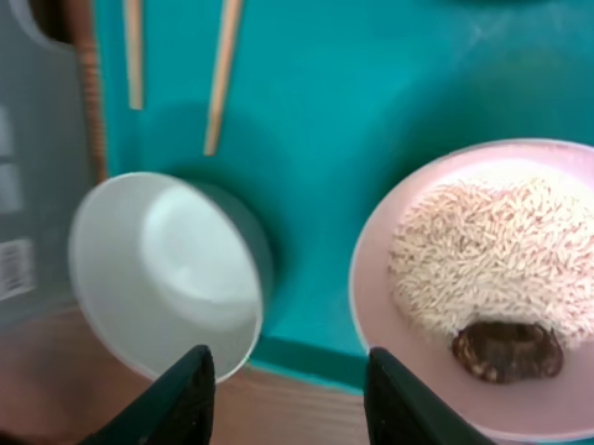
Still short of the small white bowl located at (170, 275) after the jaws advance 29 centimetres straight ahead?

no

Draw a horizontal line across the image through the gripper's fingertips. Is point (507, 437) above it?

no

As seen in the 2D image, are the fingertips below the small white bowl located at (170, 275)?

yes

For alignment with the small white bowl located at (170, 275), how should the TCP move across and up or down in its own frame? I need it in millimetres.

77 left / 70 down

